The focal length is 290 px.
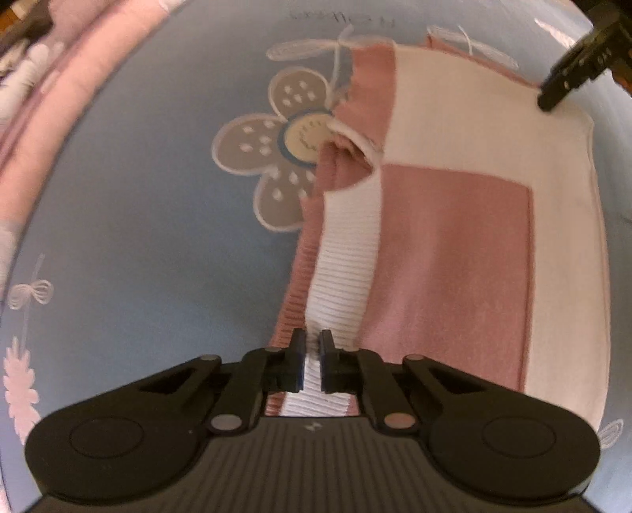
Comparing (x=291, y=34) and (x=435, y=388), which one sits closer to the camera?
(x=435, y=388)

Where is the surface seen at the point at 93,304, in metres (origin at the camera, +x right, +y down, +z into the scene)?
(-0.198, 0.037, 0.207)

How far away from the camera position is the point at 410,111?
19.2cm

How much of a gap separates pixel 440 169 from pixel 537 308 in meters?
0.110

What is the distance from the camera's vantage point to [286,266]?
0.190 metres

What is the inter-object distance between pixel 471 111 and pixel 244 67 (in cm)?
22.9

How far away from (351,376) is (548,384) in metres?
0.140

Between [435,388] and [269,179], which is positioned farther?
[269,179]

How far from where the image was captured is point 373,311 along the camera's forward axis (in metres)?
0.148

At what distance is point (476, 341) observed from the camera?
0.135 m

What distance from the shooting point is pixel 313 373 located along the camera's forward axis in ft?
0.469

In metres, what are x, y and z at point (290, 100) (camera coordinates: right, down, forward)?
(-0.021, -0.144, 0.230)

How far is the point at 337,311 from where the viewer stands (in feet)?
0.499

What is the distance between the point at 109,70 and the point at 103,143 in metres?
0.188

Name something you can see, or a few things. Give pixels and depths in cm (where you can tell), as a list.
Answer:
- blue bedsheet (138, 237): 21.6 cm
- white ribbed band (344, 276)

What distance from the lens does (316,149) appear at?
0.211 m

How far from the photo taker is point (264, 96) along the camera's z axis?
23.7 centimetres

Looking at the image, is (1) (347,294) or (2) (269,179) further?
(2) (269,179)
